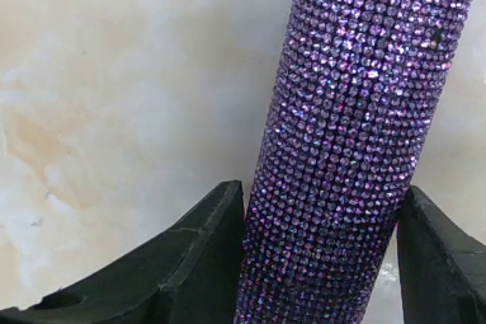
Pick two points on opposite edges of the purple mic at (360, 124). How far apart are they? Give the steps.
Physical span ≈ 3.6 cm
Edges: (272, 97), (423, 144)
Span in the image = √((423 - 272)² + (144 - 97)²) = 158 px
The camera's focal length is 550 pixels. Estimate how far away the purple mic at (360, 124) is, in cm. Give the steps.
Depth = focal length · physical span / span in the image = 550 · 3.6 / 158 = 12.5 cm
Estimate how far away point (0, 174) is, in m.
0.184
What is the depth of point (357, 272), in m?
0.133
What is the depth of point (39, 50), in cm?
17.2
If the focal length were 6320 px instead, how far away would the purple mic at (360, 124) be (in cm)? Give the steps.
Depth = focal length · physical span / span in the image = 6320 · 3.6 / 158 = 144.0 cm
